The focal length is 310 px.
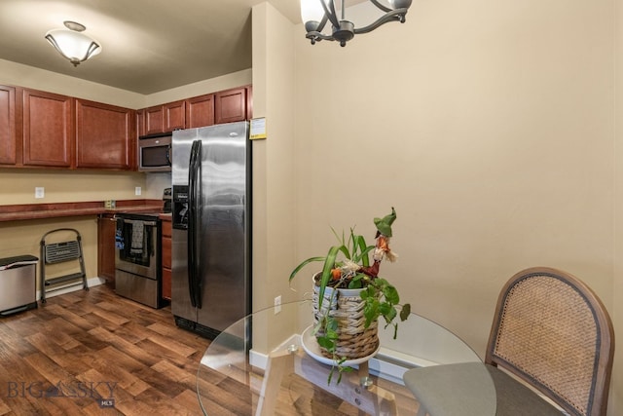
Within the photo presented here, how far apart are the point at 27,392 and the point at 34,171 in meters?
2.47

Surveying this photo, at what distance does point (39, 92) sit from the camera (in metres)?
3.12

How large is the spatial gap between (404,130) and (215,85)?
2538mm

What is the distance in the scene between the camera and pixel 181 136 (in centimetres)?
273

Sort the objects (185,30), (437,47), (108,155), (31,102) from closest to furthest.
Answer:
1. (437,47)
2. (185,30)
3. (31,102)
4. (108,155)

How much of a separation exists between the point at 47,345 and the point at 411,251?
286 centimetres

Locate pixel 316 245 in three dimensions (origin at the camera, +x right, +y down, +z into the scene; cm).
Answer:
(4, 29, 242)

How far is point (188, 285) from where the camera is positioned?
8.91ft

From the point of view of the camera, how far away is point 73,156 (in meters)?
3.38

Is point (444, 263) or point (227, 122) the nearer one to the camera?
point (444, 263)

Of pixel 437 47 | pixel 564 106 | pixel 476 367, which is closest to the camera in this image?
pixel 476 367

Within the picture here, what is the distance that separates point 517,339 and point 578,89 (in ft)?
4.16

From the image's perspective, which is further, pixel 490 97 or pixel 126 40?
pixel 126 40

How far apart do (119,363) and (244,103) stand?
2329mm

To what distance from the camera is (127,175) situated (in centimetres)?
422

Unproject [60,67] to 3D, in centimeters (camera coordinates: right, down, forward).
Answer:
(-266, -148, 332)

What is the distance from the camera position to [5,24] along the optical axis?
2.44 metres

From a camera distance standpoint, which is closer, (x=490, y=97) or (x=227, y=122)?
(x=490, y=97)

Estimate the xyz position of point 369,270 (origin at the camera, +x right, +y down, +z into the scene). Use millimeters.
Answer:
(204, 220, 1104)

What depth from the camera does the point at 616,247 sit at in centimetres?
151

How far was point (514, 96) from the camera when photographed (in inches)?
67.6

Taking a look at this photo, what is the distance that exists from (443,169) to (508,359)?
107 centimetres

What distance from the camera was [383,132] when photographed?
83.3 inches
